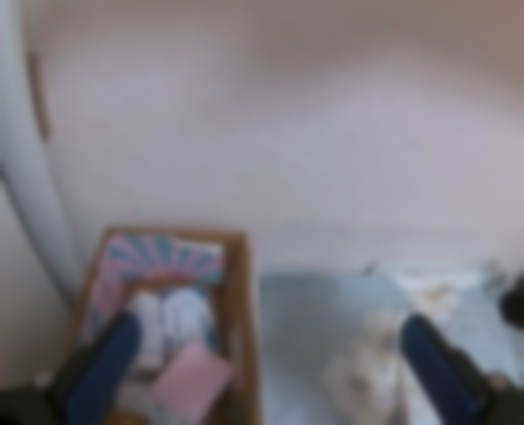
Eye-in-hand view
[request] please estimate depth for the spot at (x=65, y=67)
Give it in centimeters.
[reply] 23.6 centimeters
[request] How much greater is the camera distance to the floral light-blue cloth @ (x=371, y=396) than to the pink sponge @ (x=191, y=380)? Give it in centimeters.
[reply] 7.0 centimeters
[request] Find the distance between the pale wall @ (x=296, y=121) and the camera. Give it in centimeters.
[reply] 29.2 centimeters
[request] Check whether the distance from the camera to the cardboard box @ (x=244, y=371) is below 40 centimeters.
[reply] yep
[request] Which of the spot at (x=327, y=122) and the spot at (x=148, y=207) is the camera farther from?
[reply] the spot at (x=148, y=207)
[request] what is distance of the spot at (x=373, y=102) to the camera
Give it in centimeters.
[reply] 28.4 centimeters
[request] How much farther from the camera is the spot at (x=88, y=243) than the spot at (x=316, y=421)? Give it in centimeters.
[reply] 8.6 centimeters
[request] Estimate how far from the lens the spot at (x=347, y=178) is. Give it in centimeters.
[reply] 33.9 centimeters
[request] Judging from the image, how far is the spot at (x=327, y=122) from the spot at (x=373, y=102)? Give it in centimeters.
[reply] 5.2 centimeters
